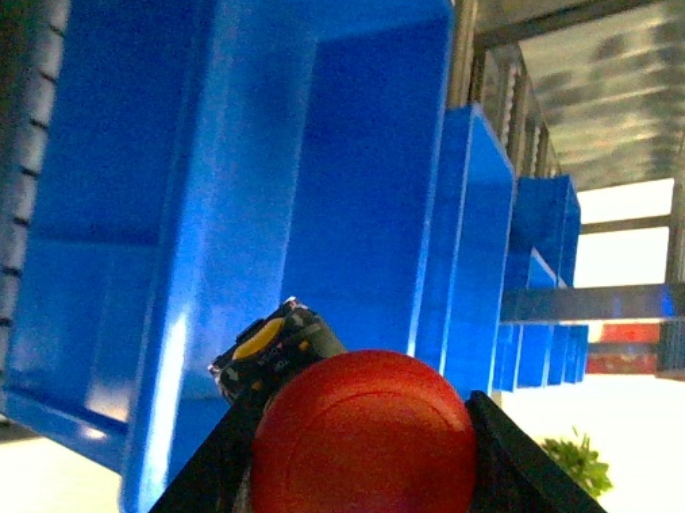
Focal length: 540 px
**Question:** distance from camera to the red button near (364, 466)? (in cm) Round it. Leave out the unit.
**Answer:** 8

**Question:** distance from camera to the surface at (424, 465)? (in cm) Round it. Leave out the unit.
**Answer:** 8

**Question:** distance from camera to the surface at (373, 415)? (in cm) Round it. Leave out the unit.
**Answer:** 8

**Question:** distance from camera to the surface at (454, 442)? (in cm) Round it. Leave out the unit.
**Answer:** 8

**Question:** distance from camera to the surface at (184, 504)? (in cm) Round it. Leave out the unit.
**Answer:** 6

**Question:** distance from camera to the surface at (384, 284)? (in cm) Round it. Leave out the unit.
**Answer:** 57

